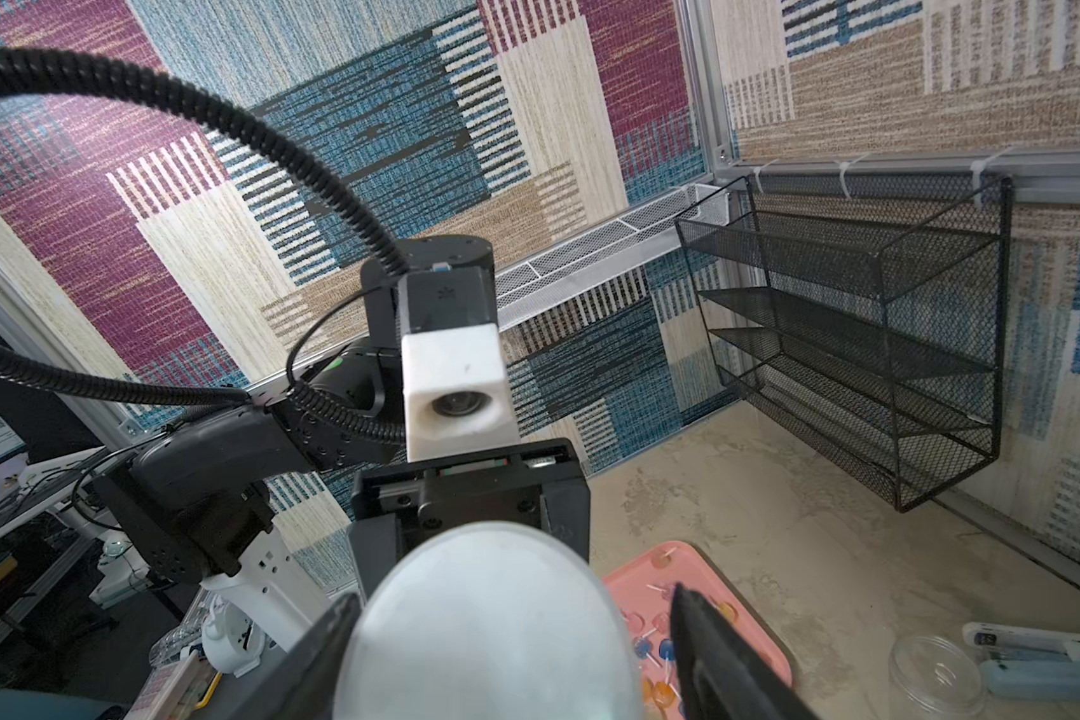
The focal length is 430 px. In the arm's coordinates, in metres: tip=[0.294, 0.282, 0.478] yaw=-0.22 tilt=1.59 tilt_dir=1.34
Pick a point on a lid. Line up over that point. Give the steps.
Lid: pixel (931, 669)
Going straight down, the gripper lands: below the image
Offset right in the image ≈ 0.216 m
Offset up in the image ≈ 0.150 m
Image right, in the arm's axes = (cos(yaw), sin(yaw)) = (cos(-0.22), sin(-0.22)) = (0.976, -0.218)
Image up, in the arm's axes = (-sin(yaw), cos(yaw)) = (0.218, 0.976)
Move = offset right × image right + offset up × image up = 0.216 × (0.976, -0.218) + 0.150 × (0.218, 0.976) = (0.244, 0.099) m
Goal = tip + move = (0.294, 0.282) + (0.244, 0.099) = (0.538, 0.381) m
Length of the move = √(0.244² + 0.099²) = 0.263 m
Lined up already (within 0.02 m)? 0.263 ≥ 0.02, so no
